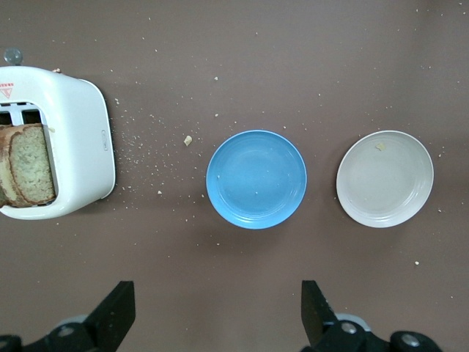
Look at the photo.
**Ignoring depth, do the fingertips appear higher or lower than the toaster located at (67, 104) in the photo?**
lower

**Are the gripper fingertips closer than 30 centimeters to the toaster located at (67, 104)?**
nope

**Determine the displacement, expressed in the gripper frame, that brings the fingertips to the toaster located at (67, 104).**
24.0 centimeters left, 15.0 centimeters up and 26.5 centimeters forward

